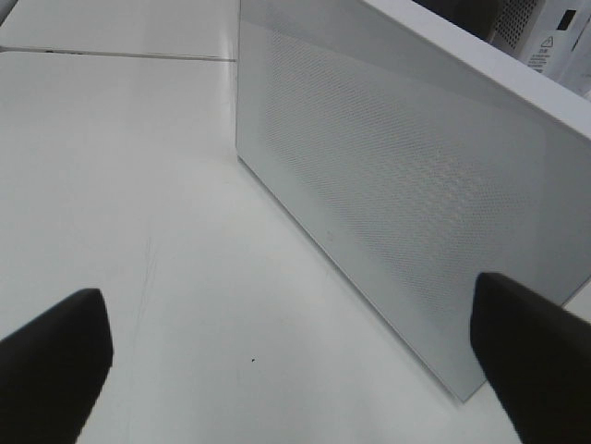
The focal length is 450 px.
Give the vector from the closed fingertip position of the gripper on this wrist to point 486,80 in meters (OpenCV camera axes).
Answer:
(0.090, -0.089, 0.094)

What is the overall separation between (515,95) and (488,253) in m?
0.10

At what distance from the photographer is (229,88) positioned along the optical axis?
0.64 meters

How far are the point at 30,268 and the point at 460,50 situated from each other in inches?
16.00

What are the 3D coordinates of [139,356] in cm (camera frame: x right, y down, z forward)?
(-12.6, 12.6, 37.5)

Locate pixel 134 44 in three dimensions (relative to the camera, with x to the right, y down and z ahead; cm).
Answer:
(-24.6, -24.2, 70.9)

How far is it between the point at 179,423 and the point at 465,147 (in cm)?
27.9

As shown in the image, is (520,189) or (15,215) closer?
(520,189)

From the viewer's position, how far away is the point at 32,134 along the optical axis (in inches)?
21.88

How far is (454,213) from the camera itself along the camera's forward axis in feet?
0.89

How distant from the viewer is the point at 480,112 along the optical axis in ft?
0.74

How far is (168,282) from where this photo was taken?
423mm

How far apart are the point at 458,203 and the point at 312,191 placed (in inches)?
6.59

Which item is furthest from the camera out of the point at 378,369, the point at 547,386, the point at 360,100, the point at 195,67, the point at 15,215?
the point at 195,67

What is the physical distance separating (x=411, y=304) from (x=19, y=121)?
1.689 feet

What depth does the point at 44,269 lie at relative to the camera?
1.402 ft

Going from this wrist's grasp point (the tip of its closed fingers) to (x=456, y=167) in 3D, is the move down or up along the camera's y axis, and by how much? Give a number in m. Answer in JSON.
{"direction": "up", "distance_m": 0.051}

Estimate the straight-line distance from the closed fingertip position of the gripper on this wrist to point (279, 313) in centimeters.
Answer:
29.4

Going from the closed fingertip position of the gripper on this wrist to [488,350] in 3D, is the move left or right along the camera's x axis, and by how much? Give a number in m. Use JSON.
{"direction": "right", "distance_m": 0.048}

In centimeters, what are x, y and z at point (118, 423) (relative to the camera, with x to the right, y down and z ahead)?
(-12.9, 16.3, 34.0)

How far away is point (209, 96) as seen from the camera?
2.048 feet

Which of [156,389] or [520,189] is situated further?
[156,389]

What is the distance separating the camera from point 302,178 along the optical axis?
418mm

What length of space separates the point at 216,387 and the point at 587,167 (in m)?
0.30

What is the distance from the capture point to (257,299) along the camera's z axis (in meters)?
0.41

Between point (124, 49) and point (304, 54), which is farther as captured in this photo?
point (124, 49)

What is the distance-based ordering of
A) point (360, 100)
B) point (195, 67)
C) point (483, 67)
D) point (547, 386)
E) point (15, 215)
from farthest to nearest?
point (195, 67)
point (15, 215)
point (360, 100)
point (483, 67)
point (547, 386)
